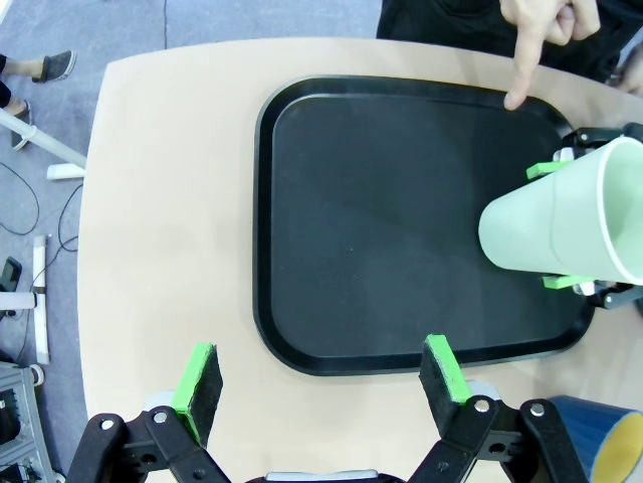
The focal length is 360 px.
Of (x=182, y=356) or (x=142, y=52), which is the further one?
(x=142, y=52)

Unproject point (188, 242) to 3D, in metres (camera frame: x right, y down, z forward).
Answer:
(-0.117, -0.005, 0.310)

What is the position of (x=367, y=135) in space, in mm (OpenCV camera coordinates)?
(43, -104, 323)

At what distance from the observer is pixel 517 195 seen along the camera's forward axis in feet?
0.806

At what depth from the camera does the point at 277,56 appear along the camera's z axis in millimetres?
332

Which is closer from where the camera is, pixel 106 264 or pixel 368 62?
pixel 106 264

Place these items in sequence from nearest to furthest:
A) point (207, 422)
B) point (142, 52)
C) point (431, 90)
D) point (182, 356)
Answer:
1. point (207, 422)
2. point (182, 356)
3. point (431, 90)
4. point (142, 52)

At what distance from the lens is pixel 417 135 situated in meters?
0.325

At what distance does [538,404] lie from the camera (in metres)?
0.090

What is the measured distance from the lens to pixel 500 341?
308 millimetres

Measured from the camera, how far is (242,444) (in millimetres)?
294

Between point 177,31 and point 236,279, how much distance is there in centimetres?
142.1

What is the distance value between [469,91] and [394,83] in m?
0.080

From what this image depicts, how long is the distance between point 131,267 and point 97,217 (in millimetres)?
63

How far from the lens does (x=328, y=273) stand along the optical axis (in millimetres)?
309

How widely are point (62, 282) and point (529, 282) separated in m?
1.424

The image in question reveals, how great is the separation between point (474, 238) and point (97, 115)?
40.2cm

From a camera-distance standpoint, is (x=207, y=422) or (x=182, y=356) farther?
(x=182, y=356)

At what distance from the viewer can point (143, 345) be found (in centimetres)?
29.9

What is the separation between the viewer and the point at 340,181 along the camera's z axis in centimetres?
31.7

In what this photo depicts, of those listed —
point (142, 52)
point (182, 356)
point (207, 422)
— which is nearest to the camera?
point (207, 422)

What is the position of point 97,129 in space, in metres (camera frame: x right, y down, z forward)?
(-0.232, -0.124, 0.317)

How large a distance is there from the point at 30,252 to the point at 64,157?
486 millimetres
